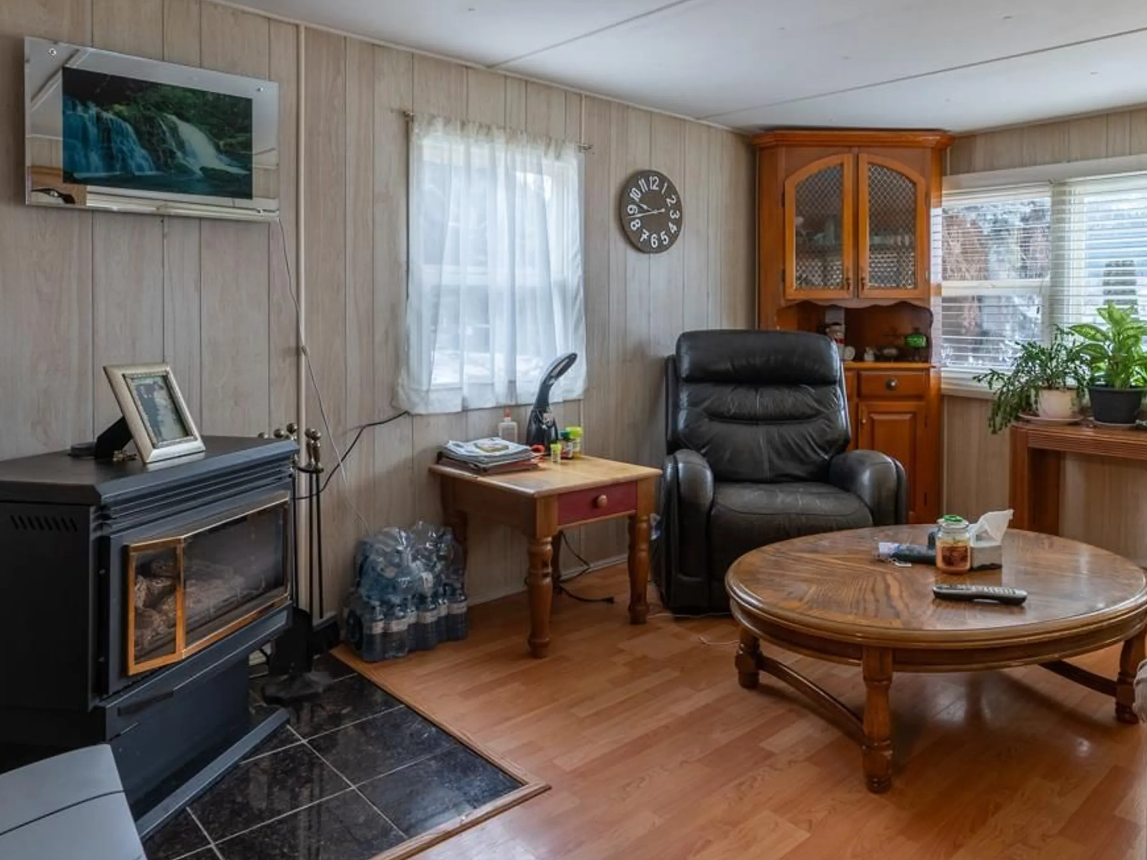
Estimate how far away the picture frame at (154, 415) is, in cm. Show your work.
Opposite edges: (136, 365), (175, 459)
True size across the view: about 26.6 cm
Size in the image = sqrt((175 - 136)^2 + (459 - 365)^2) = 102 px
Focal length: about 810 px
Distance = focal length * true size / size in the image = 810 * 26.6 / 102 = 211.2 cm
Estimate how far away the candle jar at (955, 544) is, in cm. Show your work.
Opposite edges: (952, 515), (952, 574)
True size across the view: about 18.1 cm
Size in the image = 574 - 515 = 59 px
Distance = focal length * true size / size in the image = 810 * 18.1 / 59 = 248.5 cm
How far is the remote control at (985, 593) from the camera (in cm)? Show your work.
Opposite edges: (932, 589), (1027, 597)
True size across the view: about 26.4 cm
Size in the image = sqrt((1027 - 932)^2 + (597 - 589)^2) = 95 px
Distance = focal length * true size / size in the image = 810 * 26.4 / 95 = 225.1 cm
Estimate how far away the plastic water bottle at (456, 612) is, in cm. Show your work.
Opposite edges: (456, 585), (456, 640)
True size across the view: about 20.8 cm
Size in the image = 640 - 585 = 55 px
Distance = focal length * true size / size in the image = 810 * 20.8 / 55 = 306.3 cm
